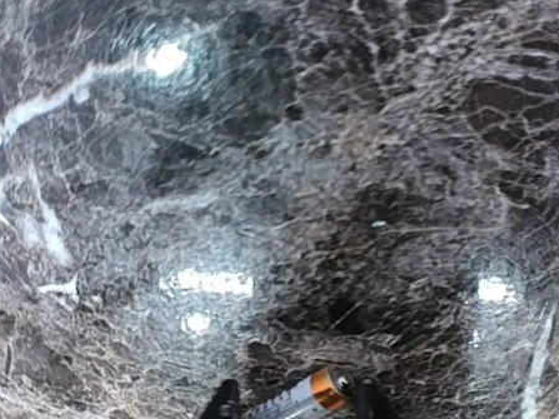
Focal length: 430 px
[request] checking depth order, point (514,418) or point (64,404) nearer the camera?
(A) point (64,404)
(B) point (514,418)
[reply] B
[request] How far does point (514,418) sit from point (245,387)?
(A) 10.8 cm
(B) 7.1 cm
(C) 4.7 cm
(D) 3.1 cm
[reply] B
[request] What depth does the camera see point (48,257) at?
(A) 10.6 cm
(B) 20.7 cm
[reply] A
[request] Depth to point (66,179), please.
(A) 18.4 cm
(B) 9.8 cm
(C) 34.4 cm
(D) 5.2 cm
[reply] B
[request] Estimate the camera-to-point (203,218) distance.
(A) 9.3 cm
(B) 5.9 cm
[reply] A
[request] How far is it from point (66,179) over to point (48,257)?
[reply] 2.5 cm
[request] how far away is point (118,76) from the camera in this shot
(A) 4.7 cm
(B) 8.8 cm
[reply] B
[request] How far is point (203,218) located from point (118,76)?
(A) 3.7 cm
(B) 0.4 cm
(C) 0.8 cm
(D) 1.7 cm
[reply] A
